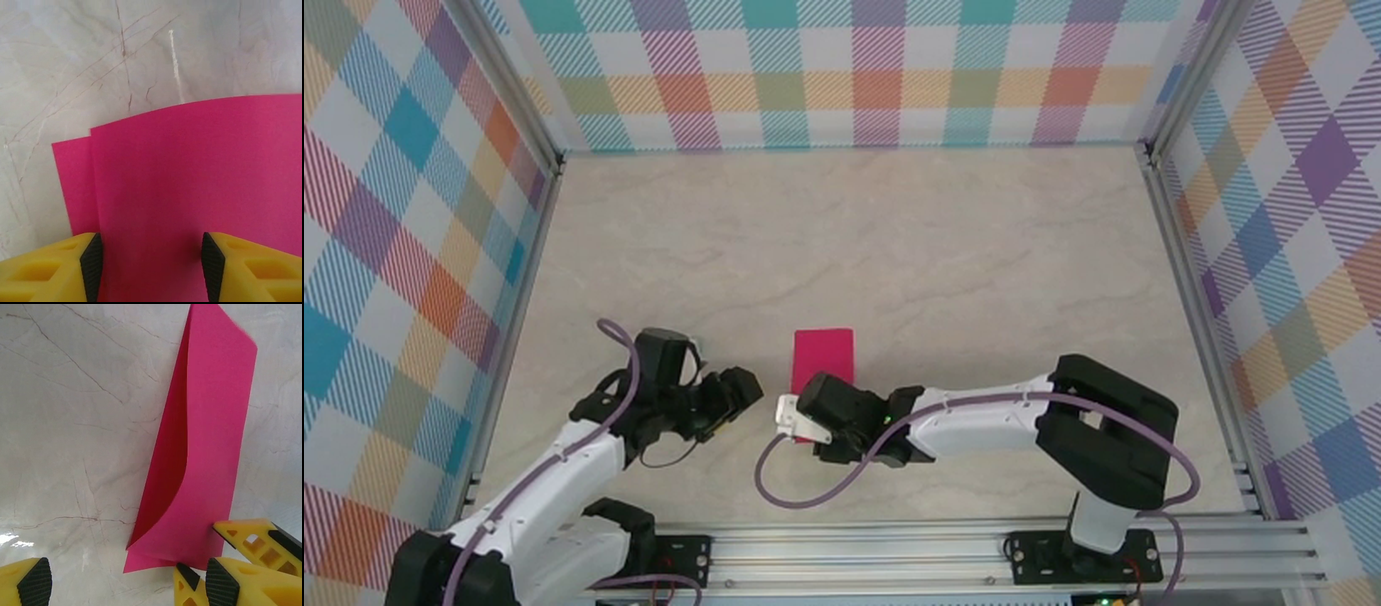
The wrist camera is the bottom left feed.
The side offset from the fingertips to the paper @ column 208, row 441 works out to 6 centimeters right.
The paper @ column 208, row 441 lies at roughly 20 centimeters from the camera.
